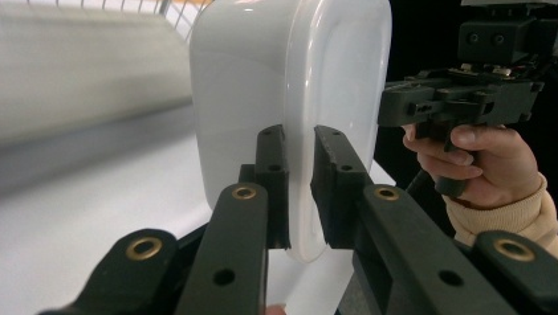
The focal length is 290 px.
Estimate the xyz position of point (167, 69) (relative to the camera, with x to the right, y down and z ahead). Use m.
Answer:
(-0.143, -0.114, 0.370)

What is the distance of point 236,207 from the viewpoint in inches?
2.72

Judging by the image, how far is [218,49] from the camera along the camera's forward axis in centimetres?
13.7

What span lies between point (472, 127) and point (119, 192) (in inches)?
11.33

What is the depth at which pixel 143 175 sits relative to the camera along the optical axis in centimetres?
27.7

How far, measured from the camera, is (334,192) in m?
0.082

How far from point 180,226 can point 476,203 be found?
280 mm

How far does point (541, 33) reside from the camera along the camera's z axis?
0.203m

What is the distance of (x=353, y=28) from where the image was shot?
0.153 meters

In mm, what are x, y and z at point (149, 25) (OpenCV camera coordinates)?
(-185, -188, 407)

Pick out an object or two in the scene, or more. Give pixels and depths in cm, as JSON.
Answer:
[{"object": "container", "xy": [264, 78], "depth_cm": 12.6}]

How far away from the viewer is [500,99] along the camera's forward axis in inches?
7.68

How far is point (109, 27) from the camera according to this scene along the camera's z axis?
0.355 meters

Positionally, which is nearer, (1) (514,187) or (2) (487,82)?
(2) (487,82)

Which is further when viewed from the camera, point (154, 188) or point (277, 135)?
point (154, 188)

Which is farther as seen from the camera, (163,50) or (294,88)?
(163,50)

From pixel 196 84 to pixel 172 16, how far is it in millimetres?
386
